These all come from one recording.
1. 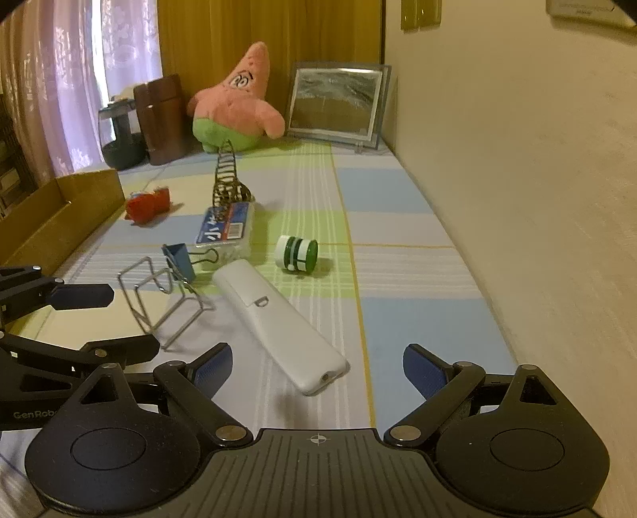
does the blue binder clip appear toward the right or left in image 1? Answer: left
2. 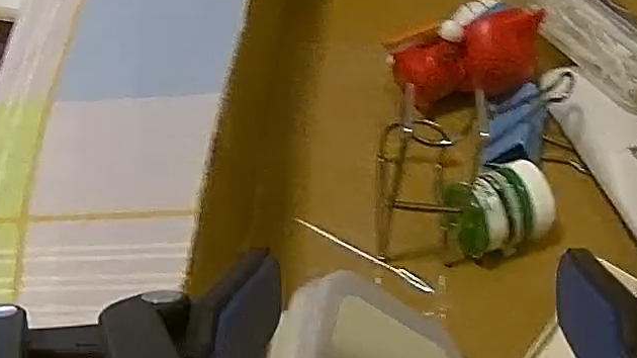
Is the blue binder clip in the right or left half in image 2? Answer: right
